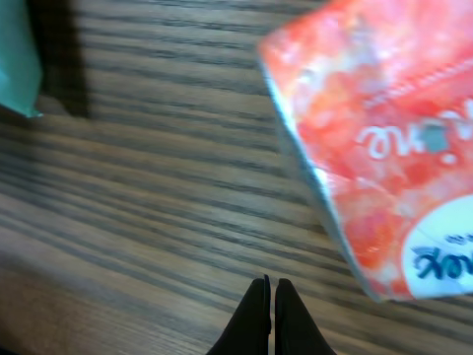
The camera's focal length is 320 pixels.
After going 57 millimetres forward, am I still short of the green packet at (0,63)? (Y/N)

N.

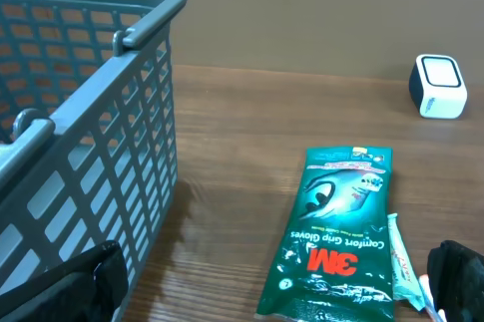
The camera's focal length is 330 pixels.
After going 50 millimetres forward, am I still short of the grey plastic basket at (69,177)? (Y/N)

Y.

